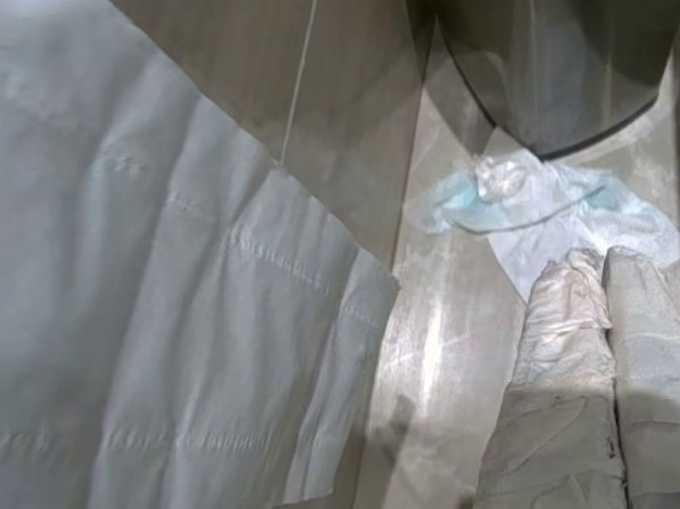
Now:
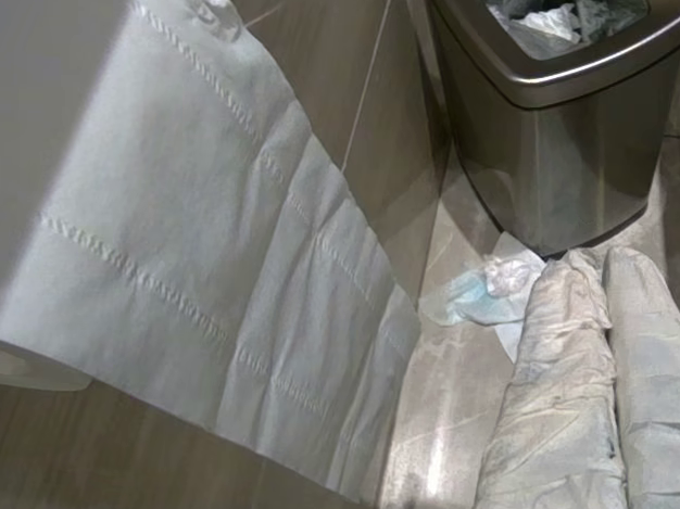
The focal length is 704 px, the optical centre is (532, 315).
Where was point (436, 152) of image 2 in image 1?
[416, 30]
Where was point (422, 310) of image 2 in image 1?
[406, 218]
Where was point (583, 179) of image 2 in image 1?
[587, 67]
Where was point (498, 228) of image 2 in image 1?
[489, 122]
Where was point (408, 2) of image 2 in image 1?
out of view
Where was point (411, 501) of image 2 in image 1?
[402, 426]
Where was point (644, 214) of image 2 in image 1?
[655, 105]
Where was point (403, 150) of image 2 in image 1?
[376, 34]
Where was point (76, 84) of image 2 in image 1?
out of view
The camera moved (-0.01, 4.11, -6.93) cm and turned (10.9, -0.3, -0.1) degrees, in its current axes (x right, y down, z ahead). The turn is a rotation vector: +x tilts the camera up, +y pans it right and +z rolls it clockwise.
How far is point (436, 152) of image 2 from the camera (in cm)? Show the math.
In image 1: (416, 30)
Lens distortion: small
Without the rotation = (416, 30) rotated by (-10.9, 0.3, 0.1) degrees = (426, 176)
Parallax in y = 176 - 152 = 24 px
Pixels from centre = 176 - 315 = -139 px
Depth = (focal length * move down - pixels from centre * move ahead) / parallax = (704 * 4.11 - (-139) * (-6.93)) / 24 = (2893.44 - 963.27) / 24 = 1930.17 / 24 = 80.4 cm
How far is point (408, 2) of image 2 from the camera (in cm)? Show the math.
In image 1: out of view, so can't triangulate
Estimated depth ~ 63.6 cm
